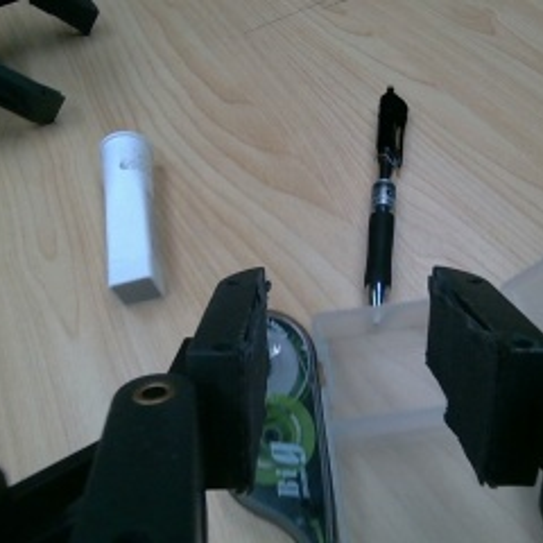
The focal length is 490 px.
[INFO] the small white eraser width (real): 2.0 cm
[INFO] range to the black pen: 26.9 cm
